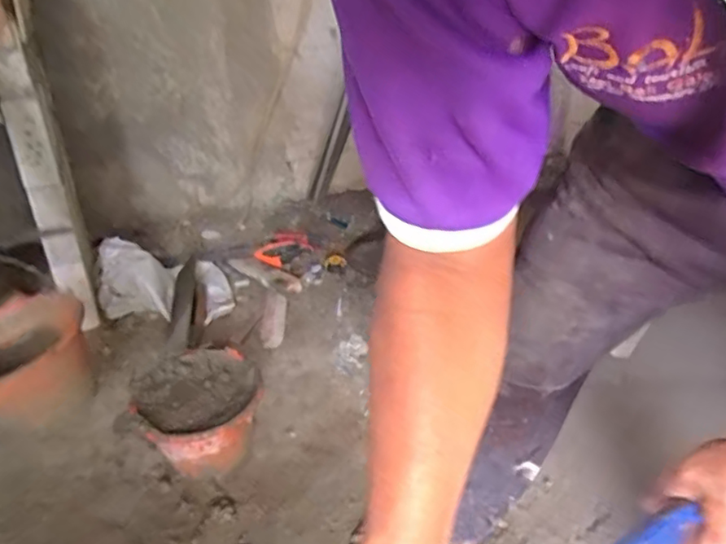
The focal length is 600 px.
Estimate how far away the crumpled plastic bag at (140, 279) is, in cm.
151.6
